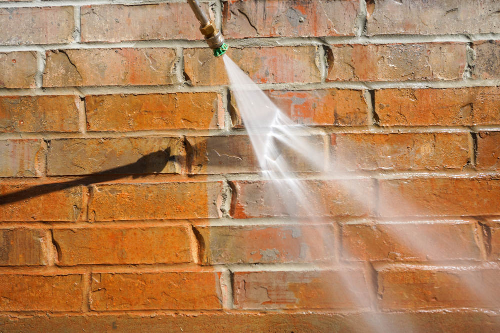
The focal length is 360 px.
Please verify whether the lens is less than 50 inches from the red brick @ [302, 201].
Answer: yes
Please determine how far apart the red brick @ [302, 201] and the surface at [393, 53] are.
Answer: roughly 9.8 inches
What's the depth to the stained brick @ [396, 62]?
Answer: roughly 20.2 inches
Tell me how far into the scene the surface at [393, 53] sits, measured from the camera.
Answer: roughly 20.1 inches
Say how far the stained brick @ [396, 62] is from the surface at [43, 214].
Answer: roughly 21.6 inches
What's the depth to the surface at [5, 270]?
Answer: roughly 20.4 inches
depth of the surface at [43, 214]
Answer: roughly 20.2 inches
